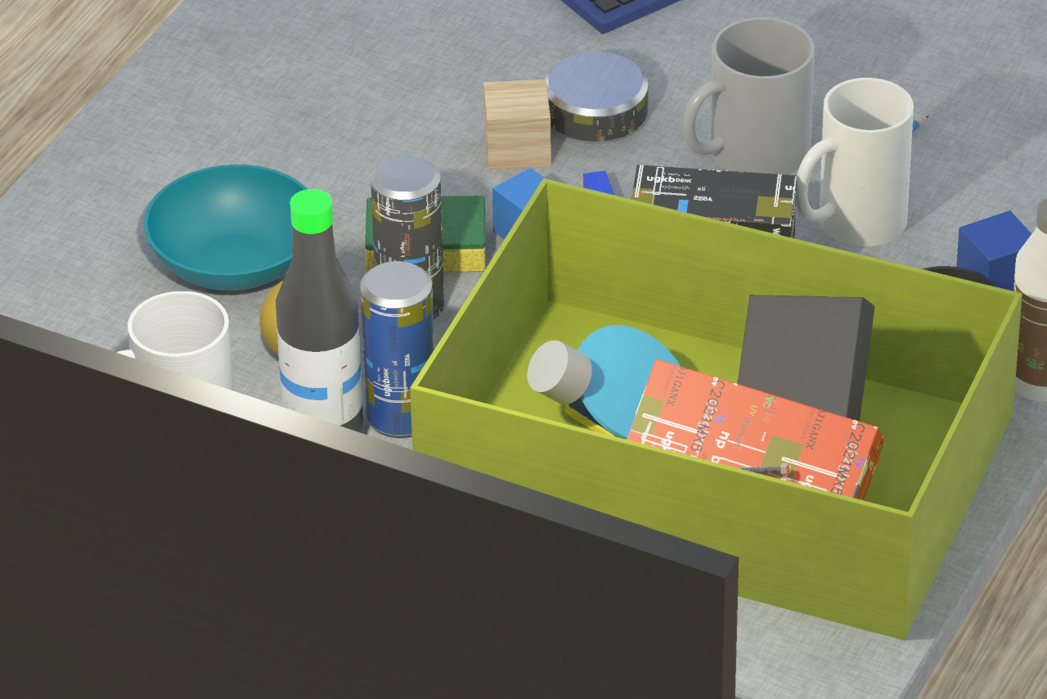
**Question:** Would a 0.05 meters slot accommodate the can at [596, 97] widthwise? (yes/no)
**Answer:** No.

